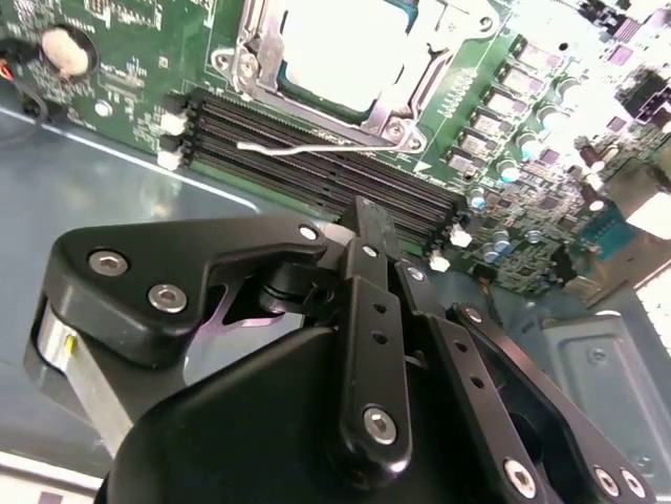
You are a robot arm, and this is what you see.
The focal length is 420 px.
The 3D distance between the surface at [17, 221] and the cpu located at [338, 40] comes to 15.1 cm.
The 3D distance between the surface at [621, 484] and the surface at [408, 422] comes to 5.0 cm.
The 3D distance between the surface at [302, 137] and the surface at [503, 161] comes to 9.7 cm.
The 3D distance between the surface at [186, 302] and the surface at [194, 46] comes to 14.8 cm.
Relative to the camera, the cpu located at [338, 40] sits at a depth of 16.3 cm.
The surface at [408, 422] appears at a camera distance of 6.8 cm.
